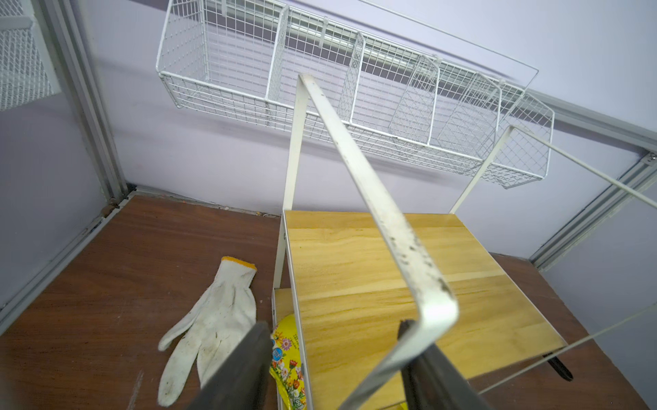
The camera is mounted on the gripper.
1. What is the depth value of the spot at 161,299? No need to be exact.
0.37m
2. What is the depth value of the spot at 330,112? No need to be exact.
0.13m
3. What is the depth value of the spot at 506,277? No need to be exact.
0.31m
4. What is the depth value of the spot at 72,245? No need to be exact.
0.43m
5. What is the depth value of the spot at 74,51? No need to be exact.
0.38m
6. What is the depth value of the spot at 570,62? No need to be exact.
0.42m
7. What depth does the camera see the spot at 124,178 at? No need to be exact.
0.52m
